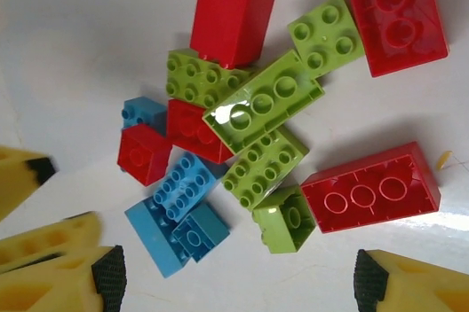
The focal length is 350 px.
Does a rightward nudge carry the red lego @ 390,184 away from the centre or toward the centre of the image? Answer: Away from the centre.
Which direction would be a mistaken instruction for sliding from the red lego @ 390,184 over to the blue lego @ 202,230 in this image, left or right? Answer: Right.
